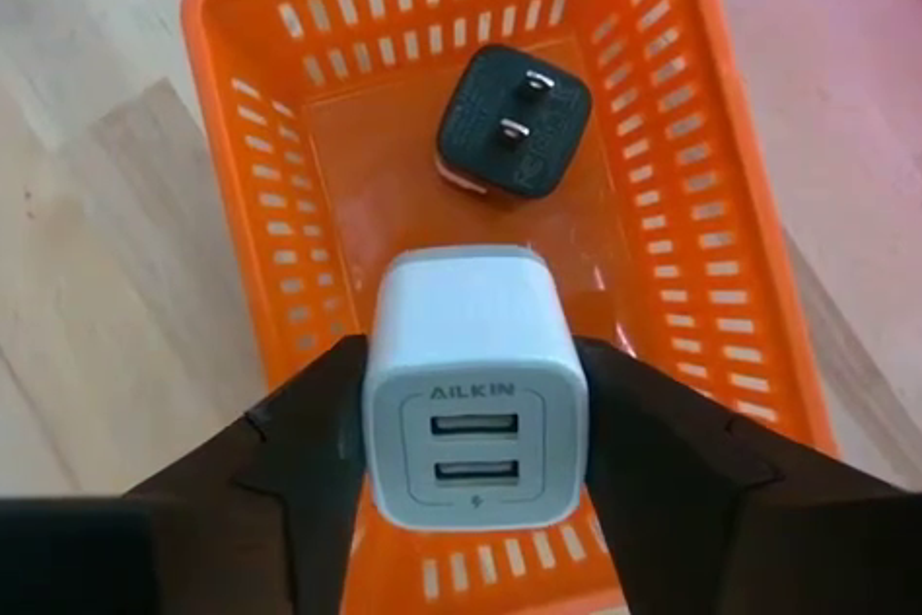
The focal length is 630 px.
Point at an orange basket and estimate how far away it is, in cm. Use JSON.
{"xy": [339, 30], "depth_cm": 15.6}
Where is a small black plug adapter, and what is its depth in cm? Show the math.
Pixel: (522, 102)
Edge pixels: (484, 183), (544, 63)
Span in the image = sqrt((544 - 484)^2 + (183 - 63)^2) = 134 px
Actual span: about 3.2 cm
Distance = focal length * actual span / span in the image = 630 * 3.2 / 134 = 15.0 cm
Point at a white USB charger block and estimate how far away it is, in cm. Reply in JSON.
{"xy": [473, 384], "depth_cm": 8.7}
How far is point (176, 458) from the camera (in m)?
0.191
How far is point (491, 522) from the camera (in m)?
0.094
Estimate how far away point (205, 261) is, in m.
0.191
